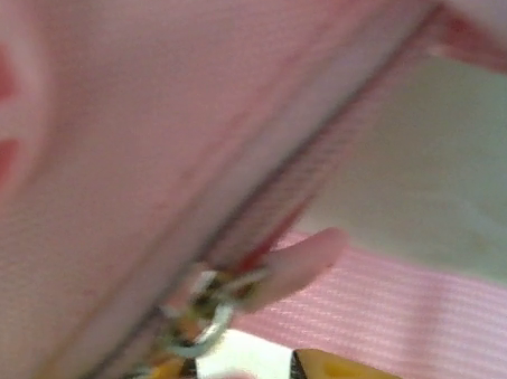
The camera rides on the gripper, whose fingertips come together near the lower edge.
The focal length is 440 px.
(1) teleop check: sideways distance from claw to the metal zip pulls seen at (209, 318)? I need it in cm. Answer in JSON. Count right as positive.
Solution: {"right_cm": -0.6}
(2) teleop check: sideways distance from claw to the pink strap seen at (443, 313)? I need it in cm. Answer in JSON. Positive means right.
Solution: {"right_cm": 4.4}
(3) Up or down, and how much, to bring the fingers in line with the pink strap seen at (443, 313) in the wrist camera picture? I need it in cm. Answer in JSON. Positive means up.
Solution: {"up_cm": 0.9}
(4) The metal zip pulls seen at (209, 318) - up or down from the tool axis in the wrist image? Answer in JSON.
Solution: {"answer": "up"}
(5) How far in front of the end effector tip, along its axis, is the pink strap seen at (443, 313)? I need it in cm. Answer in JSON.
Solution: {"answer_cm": 0.8}
